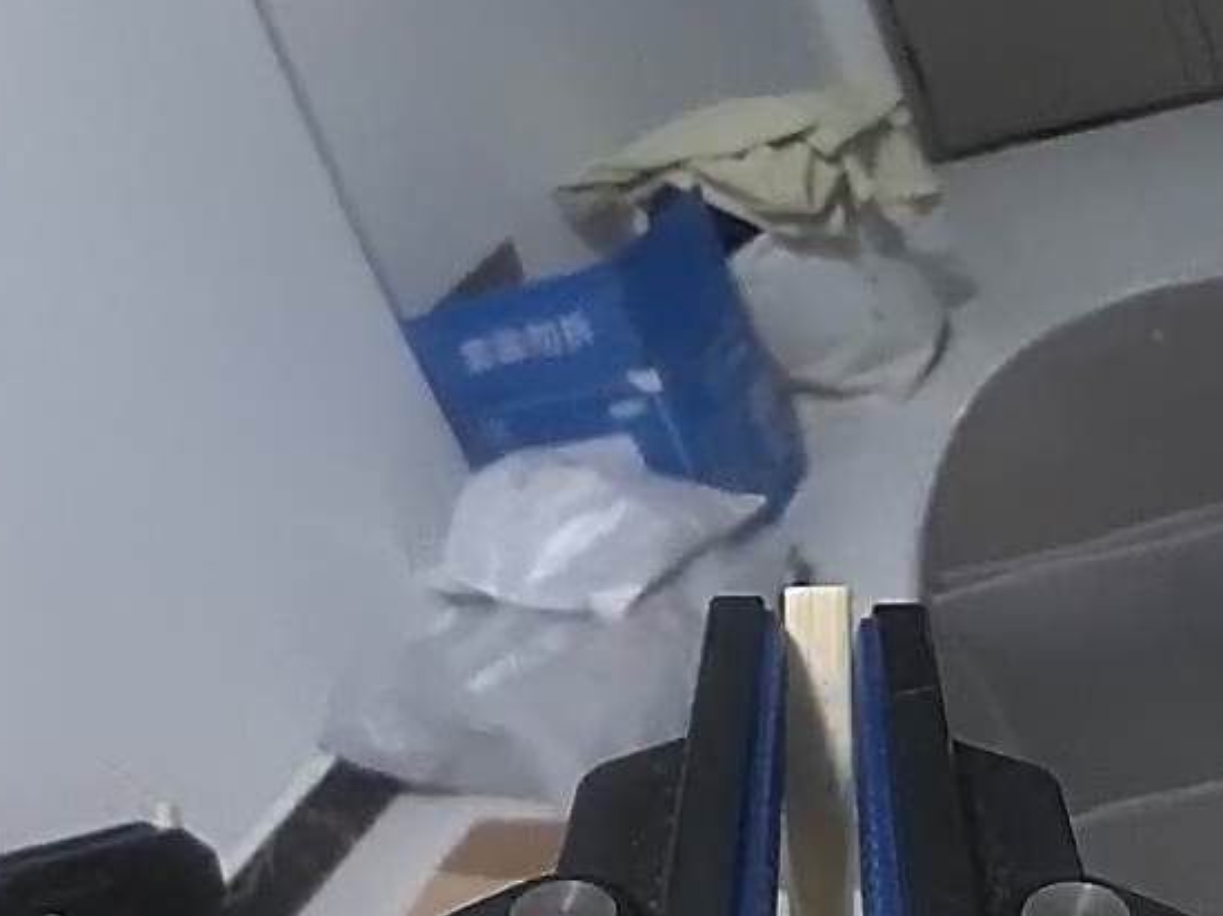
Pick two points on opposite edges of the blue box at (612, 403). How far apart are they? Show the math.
True size ≈ 34.4 cm
Edges: (474, 466), (758, 338)
Size in the image = √((758 − 474)² + (466 − 338)²) = 312 px
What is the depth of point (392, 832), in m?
1.182
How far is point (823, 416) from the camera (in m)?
1.744
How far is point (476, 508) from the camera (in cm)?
134.8
